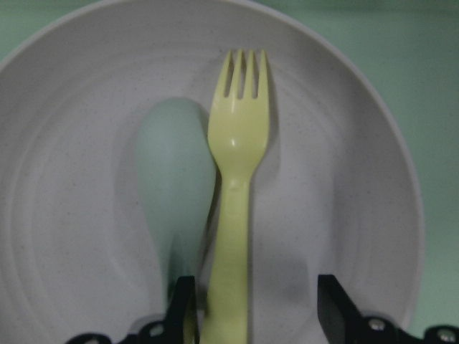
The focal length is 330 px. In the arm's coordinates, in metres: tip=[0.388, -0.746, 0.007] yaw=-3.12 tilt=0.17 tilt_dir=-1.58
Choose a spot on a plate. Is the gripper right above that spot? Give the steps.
Plate: at (337, 209)
Going straight down, the gripper lands at: (255, 292)
Error right in the image ~ 0.040 m
Error up in the image ~ 0.039 m
Image right, in the arm's axes = (cos(yaw), sin(yaw)) = (cos(-3.12), sin(-3.12)) = (-1.000, -0.022)
Image up, in the arm's axes = (-sin(yaw), cos(yaw)) = (0.022, -1.000)
Move = error right * image right + error up * image up = 0.040 * (-1.000, -0.022) + 0.039 * (0.022, -1.000) = (-0.039, -0.040) m
New position = tip + move = (0.388, -0.746) + (-0.039, -0.040) = (0.349, -0.786) m
Distance to move = sqrt((-0.039)**2 + (-0.040)**2) = 0.056 m
Lined up (within 0.02 m)? 0.056 >= 0.02, so no
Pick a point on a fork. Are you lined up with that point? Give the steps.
Fork: at (238, 132)
Going straight down, the gripper lands at: (255, 292)
Error right in the image ~ -0.006 m
Error up in the image ~ 0.075 m
Image right, in the arm's axes = (cos(yaw), sin(yaw)) = (cos(-3.12), sin(-3.12)) = (-1.000, -0.022)
Image up, in the arm's axes = (-sin(yaw), cos(yaw)) = (0.022, -1.000)
Move = error right * image right + error up * image up = -0.006 * (-1.000, -0.022) + 0.075 * (0.022, -1.000) = (0.008, -0.075) m
New position = tip + move = (0.388, -0.746) + (0.008, -0.075) = (0.396, -0.821) m
Distance to move = sqrt(0.008**2 + (-0.075)**2) = 0.075 m
Lined up (within 0.02 m)? 0.075 >= 0.02, so no
